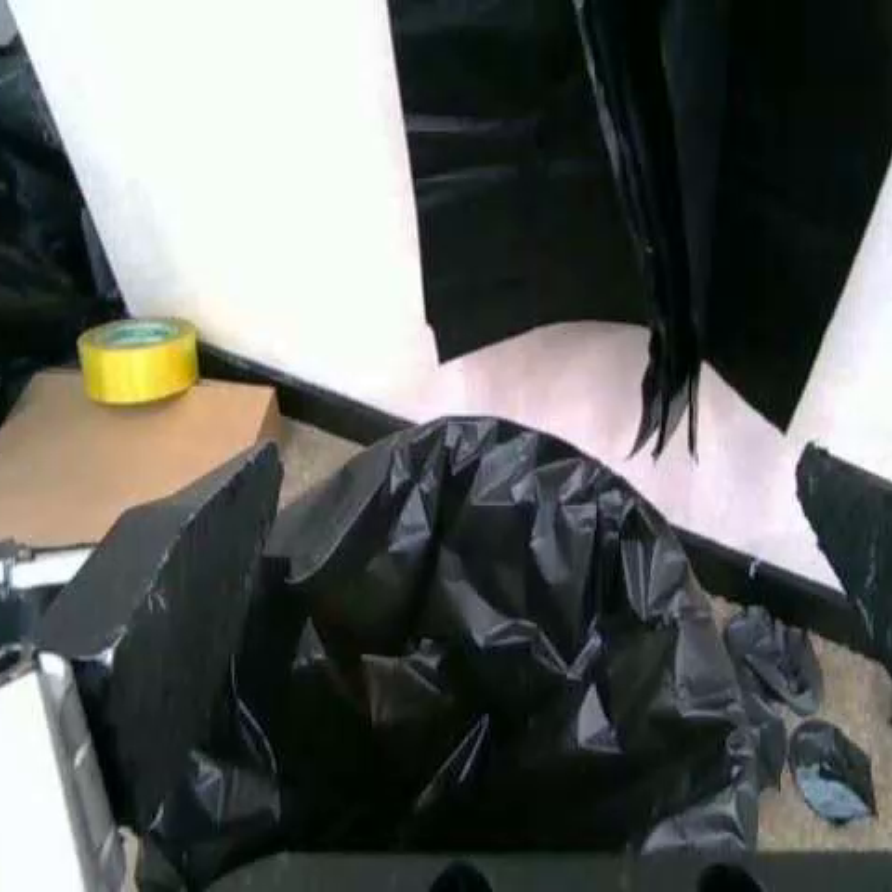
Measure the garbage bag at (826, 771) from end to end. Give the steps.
True size: about 6.7 cm
Endpoints: (796, 781), (869, 759)
Size in the image = sqrt((869 - 796)^2 + (781 - 759)^2) = 76 px
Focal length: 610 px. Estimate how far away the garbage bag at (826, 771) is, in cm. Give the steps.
Distance from the camera = focal length * true size / size in the image = 610 * 6.7 / 76 = 53.8 cm
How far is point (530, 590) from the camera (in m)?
0.35
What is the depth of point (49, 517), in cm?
60.1
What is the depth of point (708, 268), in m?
0.40
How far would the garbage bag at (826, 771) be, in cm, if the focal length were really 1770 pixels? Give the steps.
Distance from the camera = focal length * true size / size in the image = 1770 * 6.7 / 76 = 156.0 cm
